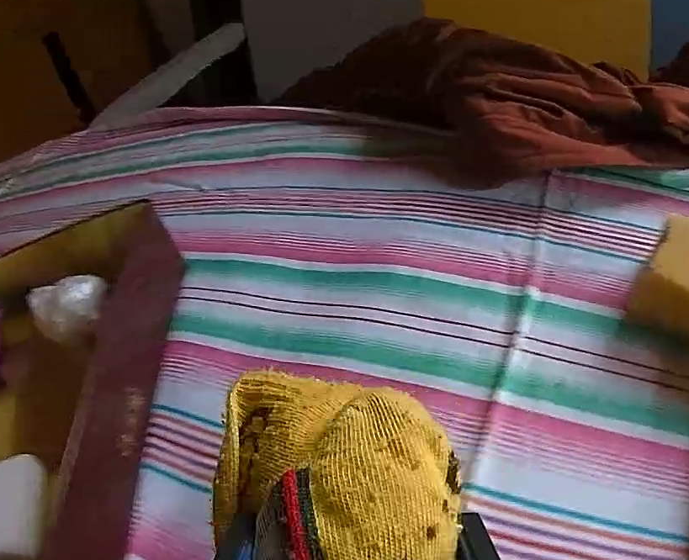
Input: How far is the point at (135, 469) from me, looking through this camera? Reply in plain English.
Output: Maybe 20.6 centimetres.
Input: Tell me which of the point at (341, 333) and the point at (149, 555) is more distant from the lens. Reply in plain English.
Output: I'd go with the point at (341, 333).
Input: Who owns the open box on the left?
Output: The photo can't show who owns the box, so I can't tell.
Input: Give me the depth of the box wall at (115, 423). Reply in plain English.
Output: About 19.9 centimetres.
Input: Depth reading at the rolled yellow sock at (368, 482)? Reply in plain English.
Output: About 9.6 centimetres.
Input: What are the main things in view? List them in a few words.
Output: Striped cloth, yellow ribbed fabric item, open box, reddish-brown fabric
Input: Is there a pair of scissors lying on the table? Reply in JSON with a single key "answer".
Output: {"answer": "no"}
